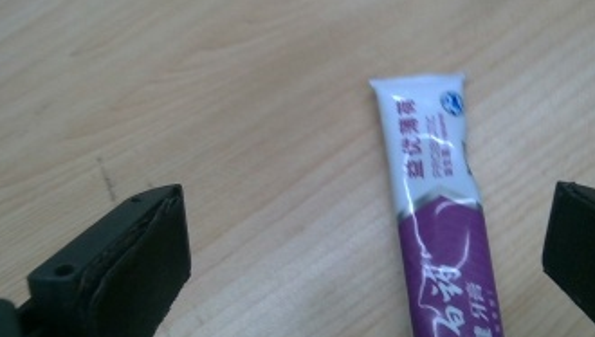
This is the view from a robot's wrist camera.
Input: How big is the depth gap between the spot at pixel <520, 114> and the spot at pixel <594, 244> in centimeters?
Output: 10.3 cm behind.
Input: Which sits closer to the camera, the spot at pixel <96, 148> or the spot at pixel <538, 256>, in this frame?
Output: The spot at pixel <538, 256> is in front.
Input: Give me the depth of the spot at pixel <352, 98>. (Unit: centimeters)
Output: That's 20.3 cm.
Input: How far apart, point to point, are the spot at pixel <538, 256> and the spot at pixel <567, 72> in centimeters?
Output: Looks like 9.3 cm.
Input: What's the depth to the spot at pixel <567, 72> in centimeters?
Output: About 18.2 cm.
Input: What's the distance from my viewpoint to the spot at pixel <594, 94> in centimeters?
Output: About 17.5 cm.
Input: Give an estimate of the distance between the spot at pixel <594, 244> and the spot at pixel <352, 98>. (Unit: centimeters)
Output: ~14.1 cm
